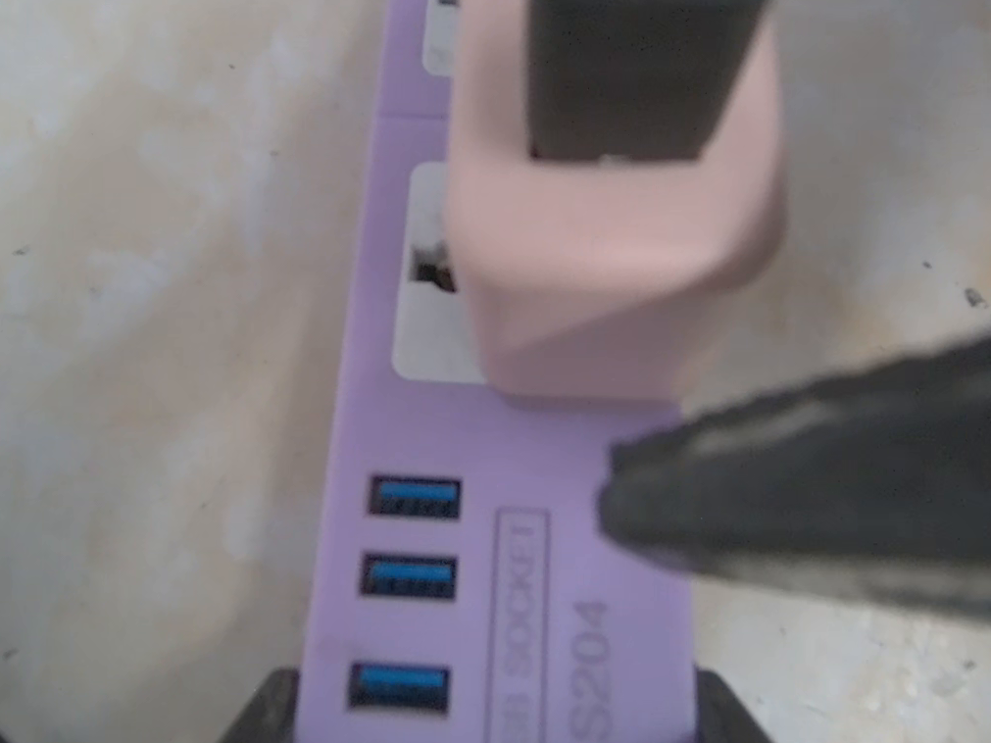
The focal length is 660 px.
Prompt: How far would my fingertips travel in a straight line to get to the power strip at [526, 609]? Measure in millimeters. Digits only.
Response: 28

